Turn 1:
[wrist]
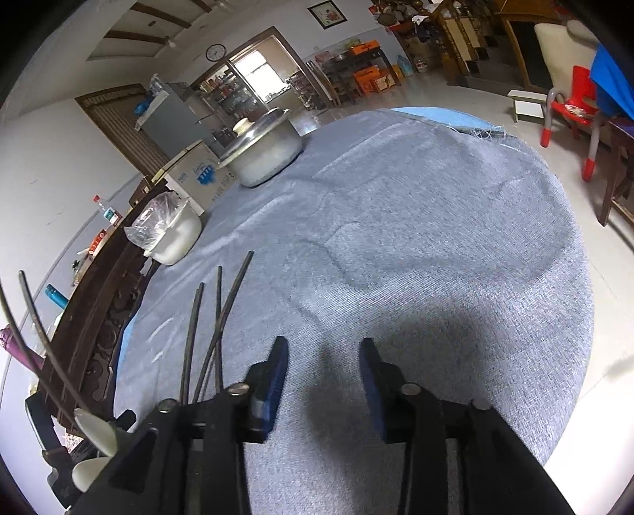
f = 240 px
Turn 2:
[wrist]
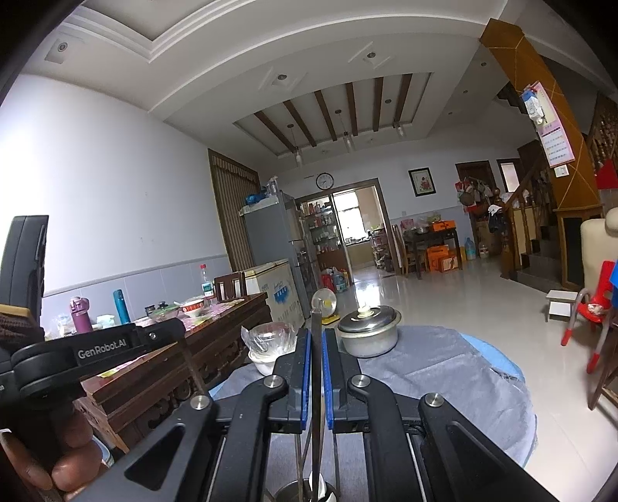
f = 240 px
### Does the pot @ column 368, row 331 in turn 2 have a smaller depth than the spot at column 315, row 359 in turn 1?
nope

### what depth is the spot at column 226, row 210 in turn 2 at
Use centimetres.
293.5

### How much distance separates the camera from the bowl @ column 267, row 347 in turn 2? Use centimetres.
67.5

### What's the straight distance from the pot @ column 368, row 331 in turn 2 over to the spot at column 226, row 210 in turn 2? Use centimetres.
280.6

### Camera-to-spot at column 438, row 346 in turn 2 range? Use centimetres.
61.0

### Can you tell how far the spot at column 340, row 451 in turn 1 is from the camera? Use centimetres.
12.1

